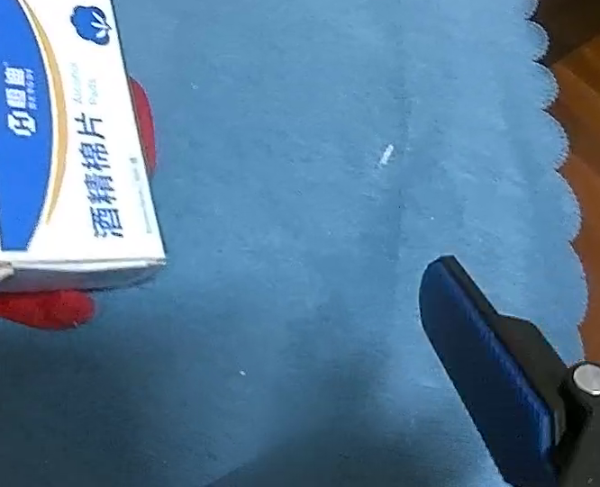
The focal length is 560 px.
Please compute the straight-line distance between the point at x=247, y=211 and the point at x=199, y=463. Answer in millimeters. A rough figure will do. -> 90
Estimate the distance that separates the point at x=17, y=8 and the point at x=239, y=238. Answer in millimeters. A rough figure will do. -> 108
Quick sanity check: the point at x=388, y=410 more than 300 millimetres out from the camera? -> No.
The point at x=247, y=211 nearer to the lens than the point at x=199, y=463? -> No.
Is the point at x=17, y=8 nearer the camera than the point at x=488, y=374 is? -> No.
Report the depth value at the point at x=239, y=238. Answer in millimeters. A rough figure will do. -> 191
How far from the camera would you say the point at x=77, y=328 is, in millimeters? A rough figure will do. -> 167
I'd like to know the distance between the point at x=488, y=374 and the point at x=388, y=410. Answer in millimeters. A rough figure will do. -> 75
